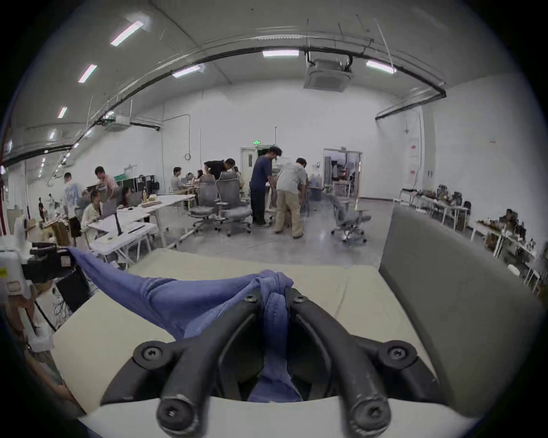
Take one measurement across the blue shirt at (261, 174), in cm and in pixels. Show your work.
Actual size ≈ 64.8 cm
Opposite edges: (257, 190), (266, 156)
Size in pixels = √((266 − 257)² + (190 − 156)²) = 35 px
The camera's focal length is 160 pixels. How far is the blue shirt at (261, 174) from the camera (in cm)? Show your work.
Distance from the camera = focal length × actual size / size in pixels = 160 × 64.8 / 35 = 296.2 cm
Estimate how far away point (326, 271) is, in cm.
108.5
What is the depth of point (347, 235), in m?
2.64
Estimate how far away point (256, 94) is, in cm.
561.8
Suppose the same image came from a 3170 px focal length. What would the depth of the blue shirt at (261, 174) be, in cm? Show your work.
Distance from the camera = focal length × actual size / size in pixels = 3170 × 64.8 / 35 = 5869.0 cm
